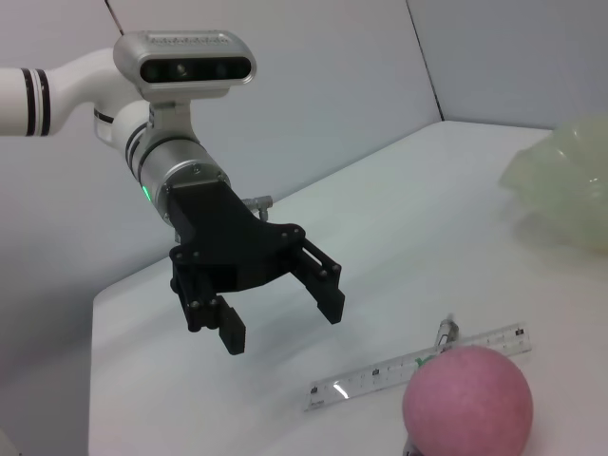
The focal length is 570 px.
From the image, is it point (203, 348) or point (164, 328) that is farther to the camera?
point (164, 328)

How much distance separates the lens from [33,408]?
2.748ft

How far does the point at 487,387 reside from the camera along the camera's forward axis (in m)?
0.287

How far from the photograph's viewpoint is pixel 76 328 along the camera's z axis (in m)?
0.829

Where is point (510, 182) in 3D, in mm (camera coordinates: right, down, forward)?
(171, -40, 494)

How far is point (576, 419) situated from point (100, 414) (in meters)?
0.390

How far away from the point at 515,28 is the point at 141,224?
555 mm

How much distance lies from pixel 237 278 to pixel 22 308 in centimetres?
56.1

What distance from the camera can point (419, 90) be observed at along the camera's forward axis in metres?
0.929

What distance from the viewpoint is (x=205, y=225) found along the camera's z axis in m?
0.374

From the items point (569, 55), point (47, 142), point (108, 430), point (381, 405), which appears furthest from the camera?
point (47, 142)

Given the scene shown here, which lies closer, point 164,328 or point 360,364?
point 360,364

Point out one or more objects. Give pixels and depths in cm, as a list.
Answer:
- ruler [382, 374]: 41.1 cm

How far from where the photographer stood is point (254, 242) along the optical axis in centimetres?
36.8

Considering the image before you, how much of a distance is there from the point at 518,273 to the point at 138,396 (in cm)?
34.3

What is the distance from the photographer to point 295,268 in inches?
15.13

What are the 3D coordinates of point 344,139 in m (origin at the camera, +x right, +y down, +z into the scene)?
(0.054, -0.143, 0.910)

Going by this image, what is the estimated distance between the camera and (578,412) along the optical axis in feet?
1.044
